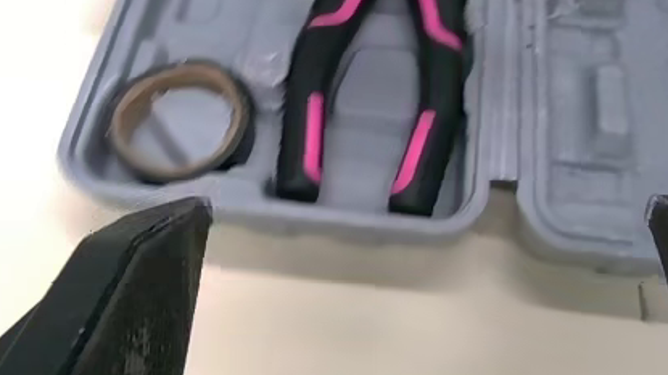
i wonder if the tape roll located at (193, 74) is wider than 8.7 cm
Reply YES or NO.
NO
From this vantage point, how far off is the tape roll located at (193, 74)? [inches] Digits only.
7.7
